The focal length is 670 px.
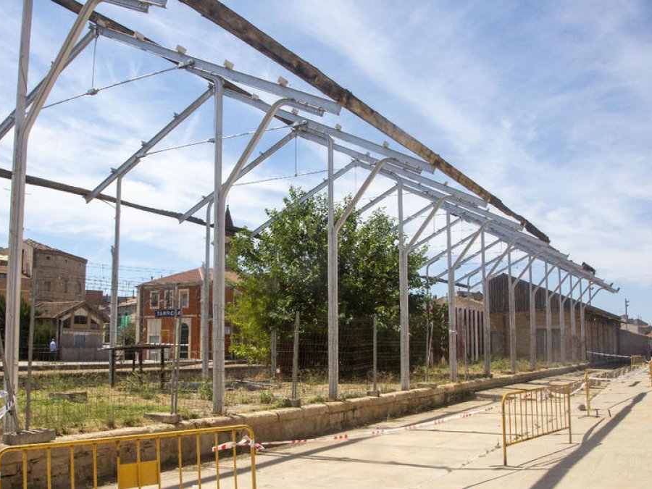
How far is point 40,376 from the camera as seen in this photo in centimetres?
1397

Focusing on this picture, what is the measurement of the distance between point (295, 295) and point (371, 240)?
10.5 feet

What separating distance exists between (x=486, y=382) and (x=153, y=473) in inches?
641

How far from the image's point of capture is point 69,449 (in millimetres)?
7454

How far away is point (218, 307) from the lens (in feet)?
34.0

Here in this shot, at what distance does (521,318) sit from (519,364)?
1286cm

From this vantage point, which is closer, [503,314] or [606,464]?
[606,464]

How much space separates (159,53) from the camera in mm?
11094

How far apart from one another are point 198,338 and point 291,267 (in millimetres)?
20533

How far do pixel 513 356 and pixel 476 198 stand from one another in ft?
28.7

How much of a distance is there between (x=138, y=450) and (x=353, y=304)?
1535cm

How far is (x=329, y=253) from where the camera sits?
13.5 metres

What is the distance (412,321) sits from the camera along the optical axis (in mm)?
21391

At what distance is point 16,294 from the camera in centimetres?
743

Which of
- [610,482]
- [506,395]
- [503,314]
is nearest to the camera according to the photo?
[610,482]

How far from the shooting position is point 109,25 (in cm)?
1067

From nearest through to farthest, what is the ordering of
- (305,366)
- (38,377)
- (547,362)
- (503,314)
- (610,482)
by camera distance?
(610,482) < (38,377) < (305,366) < (547,362) < (503,314)

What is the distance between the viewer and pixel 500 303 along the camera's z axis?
42.9 m

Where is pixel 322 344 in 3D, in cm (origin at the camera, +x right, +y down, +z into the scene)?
(-9, 276, 1839)

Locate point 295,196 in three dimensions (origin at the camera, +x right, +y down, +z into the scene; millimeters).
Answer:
(-998, -1582, 21993)

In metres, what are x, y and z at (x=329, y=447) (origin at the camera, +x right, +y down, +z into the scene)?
(0.05, 3.25, 10.67)

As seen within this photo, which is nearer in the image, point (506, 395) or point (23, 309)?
point (506, 395)

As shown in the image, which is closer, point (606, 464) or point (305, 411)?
point (606, 464)
